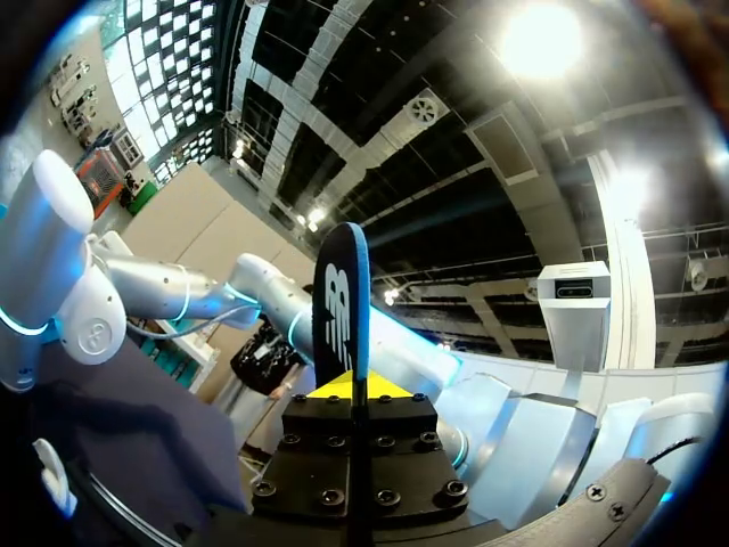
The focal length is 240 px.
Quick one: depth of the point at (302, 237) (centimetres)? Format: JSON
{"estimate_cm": 854.2}
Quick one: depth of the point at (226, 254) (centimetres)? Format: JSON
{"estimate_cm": 201.0}
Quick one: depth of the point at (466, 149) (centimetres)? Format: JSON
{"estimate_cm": 385.1}
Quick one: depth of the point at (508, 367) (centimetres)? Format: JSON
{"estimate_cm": 234.7}
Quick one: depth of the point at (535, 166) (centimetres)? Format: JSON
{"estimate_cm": 309.4}
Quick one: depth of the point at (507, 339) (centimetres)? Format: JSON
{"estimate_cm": 637.2}
